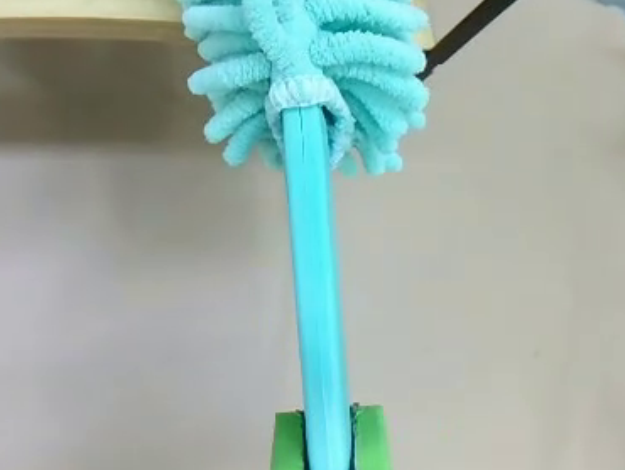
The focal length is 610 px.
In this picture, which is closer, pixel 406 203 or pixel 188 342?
pixel 188 342

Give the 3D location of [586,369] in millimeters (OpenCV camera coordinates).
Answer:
(222, 105, 452)

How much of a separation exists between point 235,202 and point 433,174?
14.7 centimetres

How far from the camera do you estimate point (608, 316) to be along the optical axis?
47.2cm

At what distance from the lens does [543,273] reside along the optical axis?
451 mm

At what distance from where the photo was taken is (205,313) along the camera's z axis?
347mm

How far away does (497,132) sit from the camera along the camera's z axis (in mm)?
462

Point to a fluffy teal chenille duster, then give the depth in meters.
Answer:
(303, 0), 0.130 meters

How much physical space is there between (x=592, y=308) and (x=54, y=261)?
403mm

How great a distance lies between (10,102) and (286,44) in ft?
0.876

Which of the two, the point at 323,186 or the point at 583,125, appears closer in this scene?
the point at 323,186

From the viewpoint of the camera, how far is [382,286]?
0.395 m

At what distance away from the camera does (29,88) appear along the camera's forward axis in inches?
13.17

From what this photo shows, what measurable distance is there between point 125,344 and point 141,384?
24mm

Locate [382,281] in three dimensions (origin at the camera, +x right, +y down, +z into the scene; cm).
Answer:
(4.6, 3.0, 39.6)

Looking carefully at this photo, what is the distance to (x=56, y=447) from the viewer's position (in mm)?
300

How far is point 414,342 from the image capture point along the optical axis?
1.297 ft

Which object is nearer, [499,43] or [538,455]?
[538,455]
